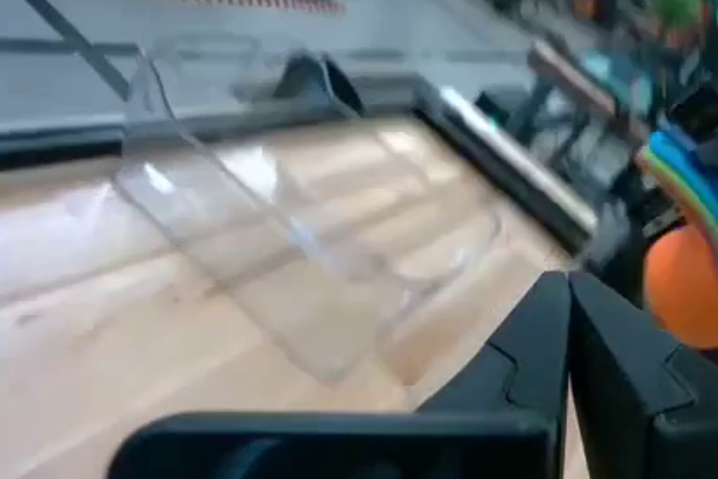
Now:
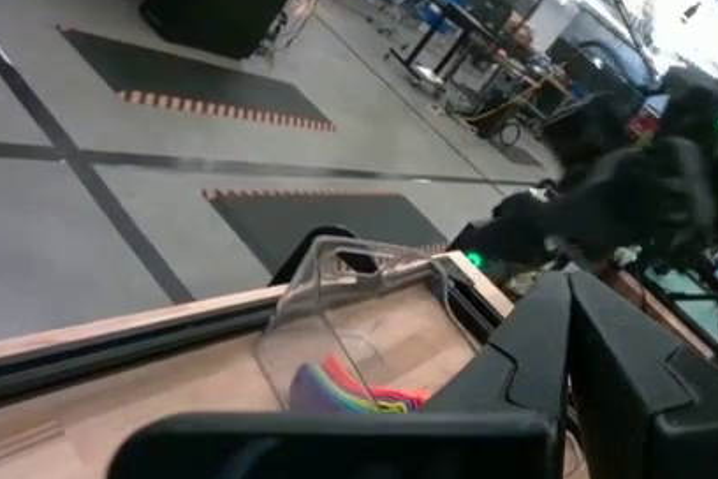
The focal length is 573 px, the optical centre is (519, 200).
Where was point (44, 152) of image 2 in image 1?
[56, 46]
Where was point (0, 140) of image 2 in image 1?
[13, 36]
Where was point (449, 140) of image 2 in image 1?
[464, 17]
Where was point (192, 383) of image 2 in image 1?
[170, 172]
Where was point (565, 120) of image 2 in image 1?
moved
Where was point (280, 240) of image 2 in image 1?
hidden
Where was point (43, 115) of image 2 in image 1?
[48, 11]
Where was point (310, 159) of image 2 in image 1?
[321, 43]
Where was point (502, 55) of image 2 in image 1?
out of view
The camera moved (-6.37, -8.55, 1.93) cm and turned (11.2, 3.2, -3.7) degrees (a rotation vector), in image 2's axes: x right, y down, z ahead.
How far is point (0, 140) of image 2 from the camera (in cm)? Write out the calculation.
Match in image 1: (13, 36)
Lens distortion: too large to triangulate
Depth ≈ 170.0 cm
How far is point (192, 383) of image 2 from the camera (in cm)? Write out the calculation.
Match in image 1: (170, 172)
Lens distortion: small
With the camera's turn undone = (170, 172) rotated by (-11.2, -3.2, 3.7) degrees = (121, 261)
Disparity in y = 261 − 383 = -122 px
Pixels from centre = 261 − 200 = 61 px
Depth = (focal length × move down − pixels from centre × move ahead) ÷ disparity = (573 × (-8.55) − 61 × 1.93) ÷ (-122) = (-4899.15 − 117.73) ÷ (-122) = -5016.88 ÷ (-122) = 41.1 cm
